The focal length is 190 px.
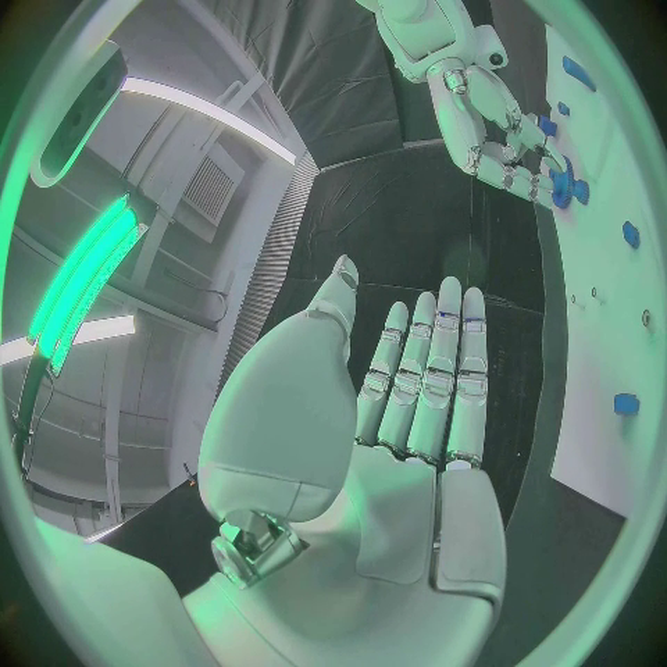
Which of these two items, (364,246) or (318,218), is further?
(318,218)

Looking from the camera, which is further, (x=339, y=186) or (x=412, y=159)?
(x=339, y=186)

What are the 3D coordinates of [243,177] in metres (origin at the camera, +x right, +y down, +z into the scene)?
(-1.007, -1.401, 1.635)

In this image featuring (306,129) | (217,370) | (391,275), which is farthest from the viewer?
(217,370)

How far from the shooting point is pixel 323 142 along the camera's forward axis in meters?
1.03

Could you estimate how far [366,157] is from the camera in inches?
41.16

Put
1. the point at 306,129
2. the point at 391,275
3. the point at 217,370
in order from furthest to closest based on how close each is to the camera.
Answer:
the point at 217,370
the point at 306,129
the point at 391,275

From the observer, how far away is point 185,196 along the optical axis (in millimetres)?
1191

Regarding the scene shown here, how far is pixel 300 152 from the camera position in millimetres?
1603

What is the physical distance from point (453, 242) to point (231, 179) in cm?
201.7

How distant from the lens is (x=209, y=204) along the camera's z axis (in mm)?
1391

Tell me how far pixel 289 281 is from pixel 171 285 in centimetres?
122.3

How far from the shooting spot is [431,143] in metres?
0.82

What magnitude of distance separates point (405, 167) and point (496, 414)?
1.08 metres

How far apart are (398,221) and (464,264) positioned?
14.27 inches

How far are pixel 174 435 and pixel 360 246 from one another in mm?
1984

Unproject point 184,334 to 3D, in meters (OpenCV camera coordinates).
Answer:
(-1.439, -0.021, 1.444)

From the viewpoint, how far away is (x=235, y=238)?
158.8 centimetres

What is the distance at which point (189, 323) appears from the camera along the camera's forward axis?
1.39 metres

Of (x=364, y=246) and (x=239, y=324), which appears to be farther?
(x=239, y=324)

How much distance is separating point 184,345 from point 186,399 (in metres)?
0.41

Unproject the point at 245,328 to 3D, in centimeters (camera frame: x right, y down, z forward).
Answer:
(-68.1, -5.1, 131.9)

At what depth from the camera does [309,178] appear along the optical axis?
1.38m
